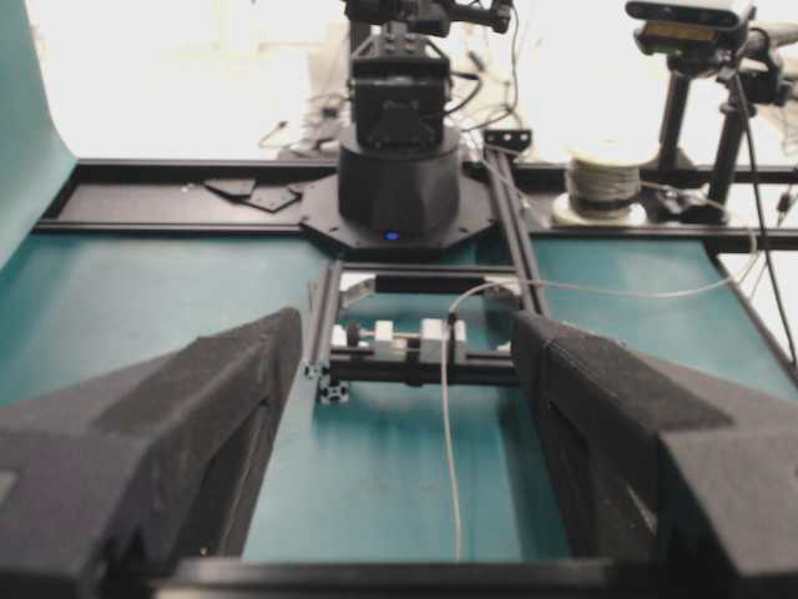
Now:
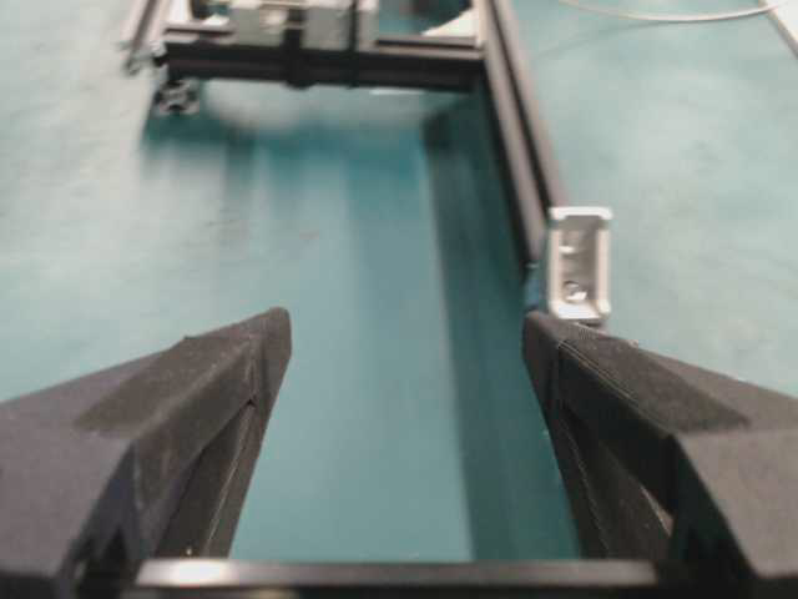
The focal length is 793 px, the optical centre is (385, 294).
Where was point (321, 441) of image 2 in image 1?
out of view
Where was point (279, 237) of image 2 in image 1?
[406, 488]
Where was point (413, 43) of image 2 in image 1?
[490, 356]
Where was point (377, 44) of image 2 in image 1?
[466, 358]
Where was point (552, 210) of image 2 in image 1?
hidden
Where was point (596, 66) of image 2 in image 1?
hidden
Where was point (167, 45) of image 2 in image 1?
[331, 361]
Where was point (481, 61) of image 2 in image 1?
hidden
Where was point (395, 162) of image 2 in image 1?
[480, 435]
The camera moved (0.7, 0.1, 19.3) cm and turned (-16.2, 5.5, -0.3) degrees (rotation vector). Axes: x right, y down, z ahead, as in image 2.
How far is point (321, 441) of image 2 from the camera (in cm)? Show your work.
Match in image 1: out of view, so can't triangulate
Depth by eye ≈ 26.3 cm
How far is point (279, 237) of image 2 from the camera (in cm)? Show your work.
Match in image 1: (406, 488)
Lens distortion: small
With the camera's turn undone = (406, 488) rotated by (16.2, -5.5, 0.3) degrees = (329, 260)
Parallax in x = 329 − 279 = 50 px
Pixels from centre = 329 − 385 = -56 px
Depth = (focal length × move right − pixels from centre × move ahead) / parallax = (793 × 0.7 − (-56) × 19.3) / 50 = (555.1 − (-1080.8)) / 50 = 1635.9 / 50 = 32.7 cm
